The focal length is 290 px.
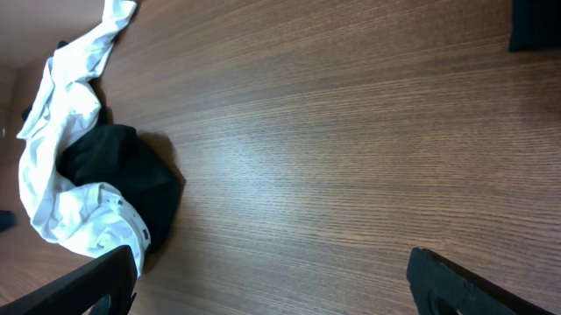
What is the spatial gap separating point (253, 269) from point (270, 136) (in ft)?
0.47

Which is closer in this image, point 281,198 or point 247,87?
point 281,198

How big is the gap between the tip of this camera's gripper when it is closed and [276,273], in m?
0.21

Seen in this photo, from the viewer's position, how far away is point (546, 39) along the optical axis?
0.20 m

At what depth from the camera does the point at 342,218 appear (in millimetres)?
260

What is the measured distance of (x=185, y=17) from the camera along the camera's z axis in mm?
430

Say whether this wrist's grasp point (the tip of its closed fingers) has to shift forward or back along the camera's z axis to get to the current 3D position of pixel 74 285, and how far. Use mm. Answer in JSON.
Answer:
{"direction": "back", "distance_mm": 29}

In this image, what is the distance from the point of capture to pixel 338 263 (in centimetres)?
25.5

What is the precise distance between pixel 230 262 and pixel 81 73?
46.9 cm

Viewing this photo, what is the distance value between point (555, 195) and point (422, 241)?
3.54 inches

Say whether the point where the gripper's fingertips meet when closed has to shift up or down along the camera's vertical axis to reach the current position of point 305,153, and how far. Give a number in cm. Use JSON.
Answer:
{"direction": "up", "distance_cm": 3.8}

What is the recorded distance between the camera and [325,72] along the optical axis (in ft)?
0.96

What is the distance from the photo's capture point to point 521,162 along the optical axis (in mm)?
201

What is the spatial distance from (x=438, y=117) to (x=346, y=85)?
89mm

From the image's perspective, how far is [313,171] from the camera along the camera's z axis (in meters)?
0.28

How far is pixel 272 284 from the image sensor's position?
11.19 inches

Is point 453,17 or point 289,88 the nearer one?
point 453,17

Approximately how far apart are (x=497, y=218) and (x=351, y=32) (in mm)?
207

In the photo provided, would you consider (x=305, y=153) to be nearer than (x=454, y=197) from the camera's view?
No

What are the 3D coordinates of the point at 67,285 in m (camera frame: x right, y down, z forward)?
(-0.048, 0.030, 0.065)

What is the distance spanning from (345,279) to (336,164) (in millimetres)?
104

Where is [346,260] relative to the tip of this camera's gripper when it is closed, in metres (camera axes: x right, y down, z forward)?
(0.061, 0.057, 0.157)

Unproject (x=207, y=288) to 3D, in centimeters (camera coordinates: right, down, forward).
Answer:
(-8.1, 15.1, 32.4)

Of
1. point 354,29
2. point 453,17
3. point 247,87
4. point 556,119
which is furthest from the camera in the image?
point 247,87

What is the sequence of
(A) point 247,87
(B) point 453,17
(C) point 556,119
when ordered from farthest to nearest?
(A) point 247,87
(B) point 453,17
(C) point 556,119

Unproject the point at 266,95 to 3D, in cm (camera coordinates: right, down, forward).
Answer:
(-1.2, -7.0, 32.7)

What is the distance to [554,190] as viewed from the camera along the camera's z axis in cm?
19.1
